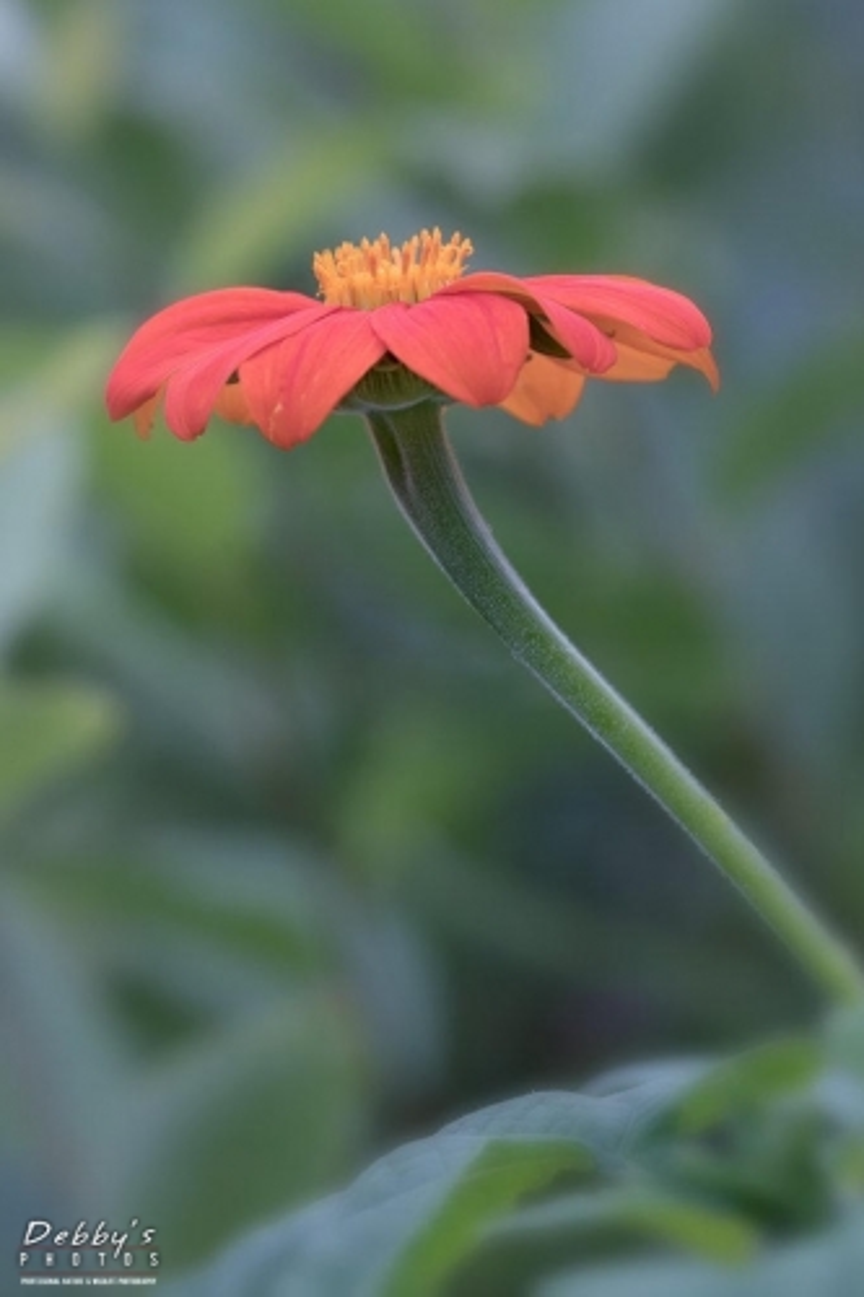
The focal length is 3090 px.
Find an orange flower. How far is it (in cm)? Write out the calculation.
Location: (398, 341)
Endpoints: (118, 361), (704, 320)
Span in the image = sqrt((704 - 118)**2 + (361 - 320)**2) = 587 px
Actual span ~ 6.8 cm
Depth = focal length * actual span / span in the image = 3090 * 6.8 / 587 = 35.8 cm
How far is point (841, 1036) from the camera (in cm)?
31.7
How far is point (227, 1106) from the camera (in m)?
0.56
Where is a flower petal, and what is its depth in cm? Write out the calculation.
Location: (190, 338)
Endpoints: (107, 385), (302, 294)
Span in the image = sqrt((302 - 107)**2 + (385 - 294)**2) = 215 px
Actual span ~ 2.6 cm
Depth = focal length * actual span / span in the image = 3090 * 2.6 / 215 = 37.4 cm
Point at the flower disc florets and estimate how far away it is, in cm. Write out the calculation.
Location: (390, 268)
Endpoints: (320, 281), (473, 250)
Span in the image = sqrt((473 - 320)**2 + (281 - 250)**2) = 156 px
Actual span ~ 2.0 cm
Depth = focal length * actual span / span in the image = 3090 * 2.0 / 156 = 39.6 cm
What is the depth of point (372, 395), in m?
0.37
